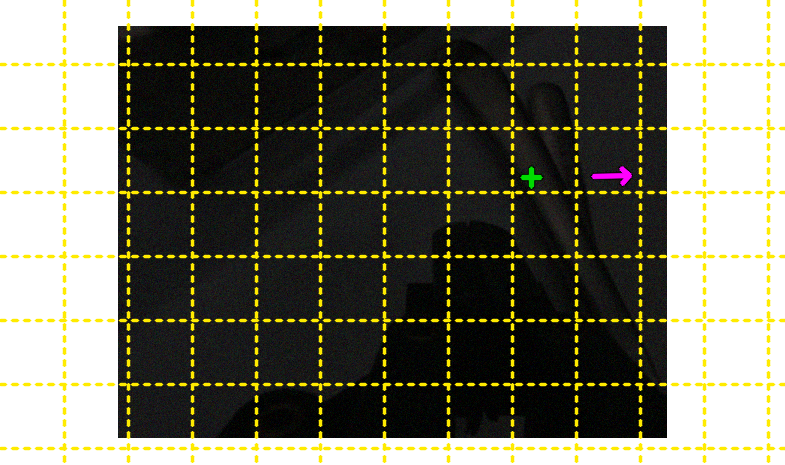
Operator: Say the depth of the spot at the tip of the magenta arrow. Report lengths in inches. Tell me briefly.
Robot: Somewhere near 5.4 inches.
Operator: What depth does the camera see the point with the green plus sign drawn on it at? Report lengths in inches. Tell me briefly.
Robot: 5.0 inches.
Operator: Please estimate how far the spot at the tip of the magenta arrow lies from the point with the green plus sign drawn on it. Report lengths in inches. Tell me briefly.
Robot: Close to 1.5 inches.
